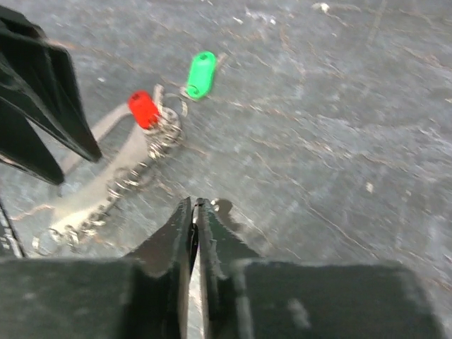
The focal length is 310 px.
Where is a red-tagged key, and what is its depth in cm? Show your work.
Position in the image: (142, 106)
Edge pixels: (133, 115), (153, 103)
Apparent size = sqrt((153 - 133)^2 + (115 - 103)^2) = 23 px
Actual size: about 2.1 cm
Depth = focal length * actual size / apparent size = 310 * 2.1 / 23 = 28.3 cm
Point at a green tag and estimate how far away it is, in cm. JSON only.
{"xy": [202, 70], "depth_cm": 26.5}
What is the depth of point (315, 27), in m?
0.25
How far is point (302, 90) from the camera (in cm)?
22.9
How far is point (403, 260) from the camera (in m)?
0.17
